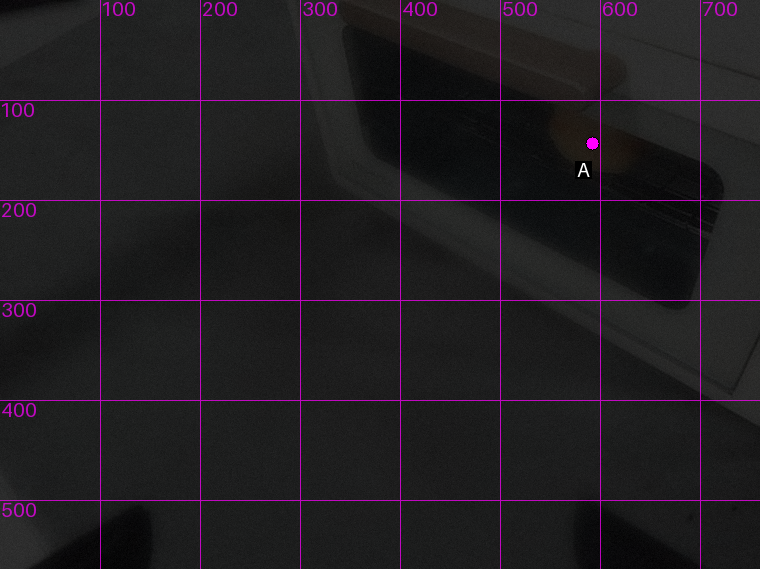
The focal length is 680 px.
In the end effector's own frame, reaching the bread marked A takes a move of 116 mm right, 50 mm up and 258 mm forward.
